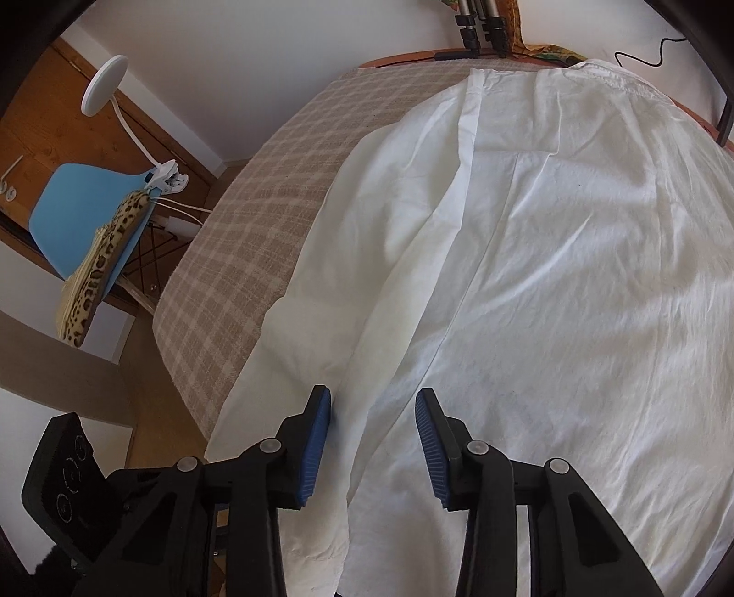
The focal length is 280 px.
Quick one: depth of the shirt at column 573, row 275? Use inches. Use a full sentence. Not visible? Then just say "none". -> As far as I can tell, the shirt at column 573, row 275 is 4.8 in from the camera.
